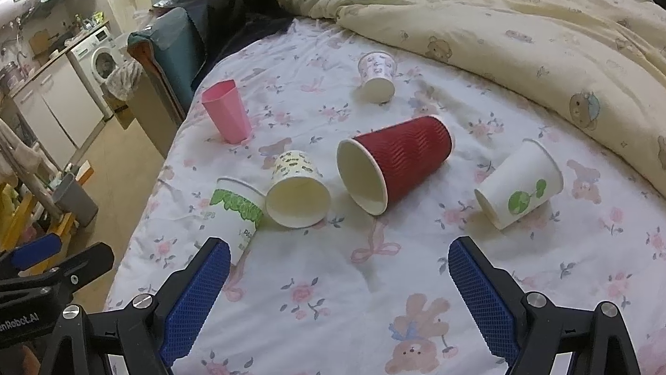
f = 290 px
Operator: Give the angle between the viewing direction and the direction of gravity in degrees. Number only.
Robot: 43
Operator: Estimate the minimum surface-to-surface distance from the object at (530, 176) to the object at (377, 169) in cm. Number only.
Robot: 6.0
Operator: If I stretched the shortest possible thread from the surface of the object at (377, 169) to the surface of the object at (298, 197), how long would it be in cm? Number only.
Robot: 2.7
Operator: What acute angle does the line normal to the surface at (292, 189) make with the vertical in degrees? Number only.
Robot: 81
